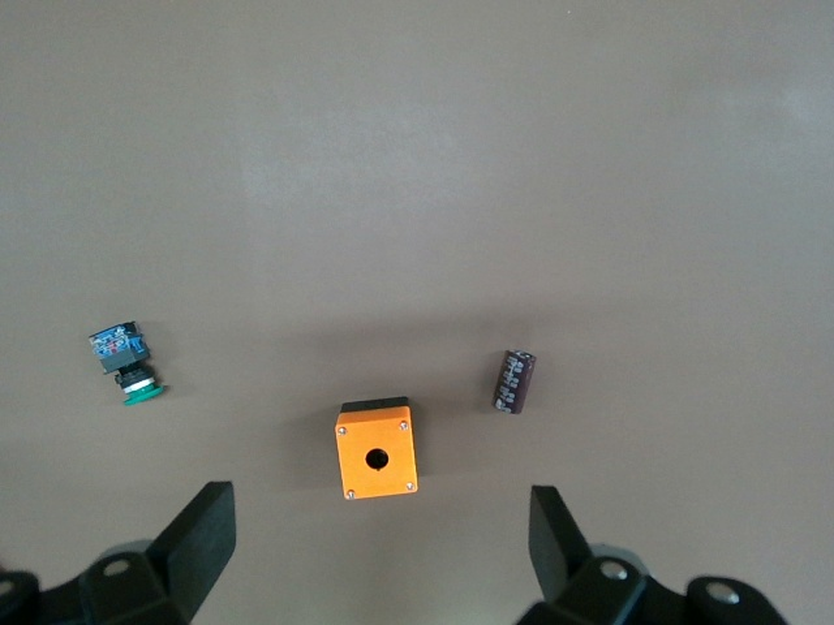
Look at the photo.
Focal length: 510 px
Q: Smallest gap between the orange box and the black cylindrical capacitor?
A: roughly 0.090 metres
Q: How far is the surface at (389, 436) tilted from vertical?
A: roughly 88 degrees
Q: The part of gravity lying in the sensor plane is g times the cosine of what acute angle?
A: roughly 79 degrees
